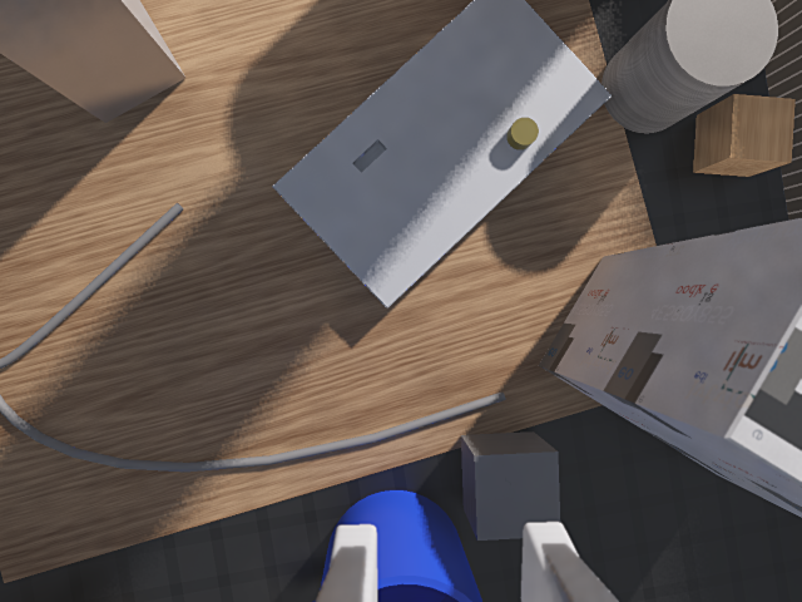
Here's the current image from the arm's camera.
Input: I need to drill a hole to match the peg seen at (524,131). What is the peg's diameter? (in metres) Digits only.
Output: 0.013
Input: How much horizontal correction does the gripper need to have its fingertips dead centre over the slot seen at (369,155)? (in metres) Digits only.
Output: 0.121
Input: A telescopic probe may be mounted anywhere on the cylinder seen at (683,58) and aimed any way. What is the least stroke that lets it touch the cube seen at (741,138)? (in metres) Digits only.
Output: 0.007
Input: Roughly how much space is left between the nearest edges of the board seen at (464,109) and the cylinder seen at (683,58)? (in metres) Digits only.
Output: 0.004
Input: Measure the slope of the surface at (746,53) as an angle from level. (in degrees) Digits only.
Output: 0
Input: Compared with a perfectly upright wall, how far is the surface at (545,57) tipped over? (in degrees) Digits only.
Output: 90
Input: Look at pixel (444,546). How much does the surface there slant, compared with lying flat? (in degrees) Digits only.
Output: 90
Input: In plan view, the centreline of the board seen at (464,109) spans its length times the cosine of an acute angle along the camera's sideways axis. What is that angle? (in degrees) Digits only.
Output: 43
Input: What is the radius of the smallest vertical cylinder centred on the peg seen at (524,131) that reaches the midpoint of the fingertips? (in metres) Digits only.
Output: 0.141
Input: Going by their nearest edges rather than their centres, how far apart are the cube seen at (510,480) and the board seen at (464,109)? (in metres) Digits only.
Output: 0.075
